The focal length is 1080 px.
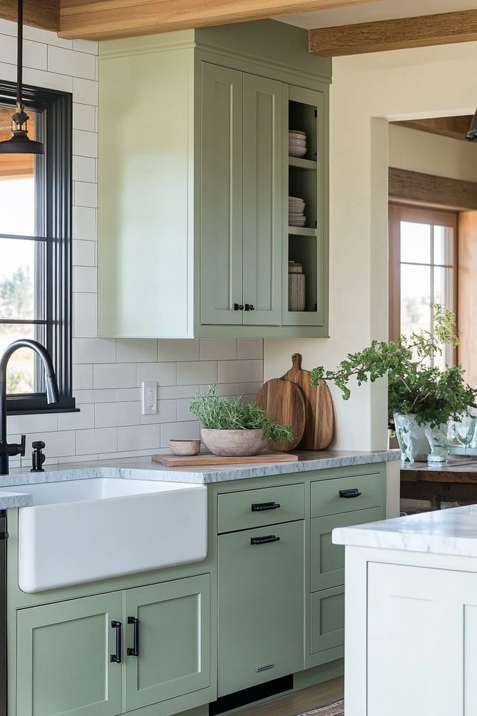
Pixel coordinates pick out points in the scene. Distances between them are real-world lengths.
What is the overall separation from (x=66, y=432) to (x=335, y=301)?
149cm

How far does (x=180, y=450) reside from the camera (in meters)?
4.54

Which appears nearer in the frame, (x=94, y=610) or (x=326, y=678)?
(x=94, y=610)

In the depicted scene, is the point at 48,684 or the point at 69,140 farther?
the point at 69,140

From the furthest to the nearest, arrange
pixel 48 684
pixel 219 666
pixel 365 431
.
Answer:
pixel 365 431 > pixel 219 666 > pixel 48 684

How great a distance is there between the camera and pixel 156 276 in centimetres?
441

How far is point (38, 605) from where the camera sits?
3.40 m

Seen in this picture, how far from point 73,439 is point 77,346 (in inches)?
14.9

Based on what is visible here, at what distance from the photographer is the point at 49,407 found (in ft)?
14.1

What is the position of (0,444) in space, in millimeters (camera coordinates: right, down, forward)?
(-845, 307, 3834)

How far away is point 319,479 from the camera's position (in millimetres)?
4550

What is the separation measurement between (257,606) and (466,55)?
2.57 m

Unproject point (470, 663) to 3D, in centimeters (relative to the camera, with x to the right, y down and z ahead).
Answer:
(55, 73, 256)

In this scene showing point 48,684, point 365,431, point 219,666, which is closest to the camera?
point 48,684

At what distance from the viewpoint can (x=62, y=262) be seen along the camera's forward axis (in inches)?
172

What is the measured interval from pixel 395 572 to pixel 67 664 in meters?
1.31

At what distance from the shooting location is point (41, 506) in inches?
133

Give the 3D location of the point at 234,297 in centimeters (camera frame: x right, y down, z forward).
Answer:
(-2, -25, 453)

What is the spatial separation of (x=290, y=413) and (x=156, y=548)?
1.47 m

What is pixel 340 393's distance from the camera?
5043 mm

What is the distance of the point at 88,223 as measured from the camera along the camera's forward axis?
4.46m

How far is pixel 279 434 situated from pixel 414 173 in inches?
117

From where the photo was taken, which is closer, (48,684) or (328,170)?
(48,684)
